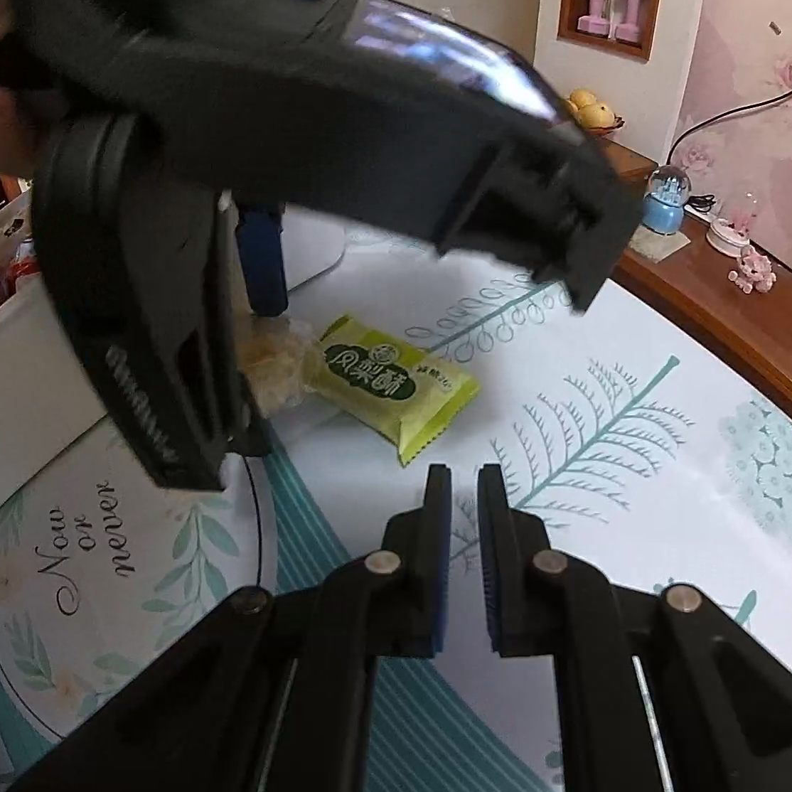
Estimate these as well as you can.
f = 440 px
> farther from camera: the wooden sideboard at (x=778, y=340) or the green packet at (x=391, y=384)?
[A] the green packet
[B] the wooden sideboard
[B] the wooden sideboard
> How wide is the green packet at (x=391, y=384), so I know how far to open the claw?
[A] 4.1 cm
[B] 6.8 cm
[A] 4.1 cm
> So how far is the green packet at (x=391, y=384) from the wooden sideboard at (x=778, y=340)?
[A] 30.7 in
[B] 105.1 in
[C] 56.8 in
[A] 30.7 in
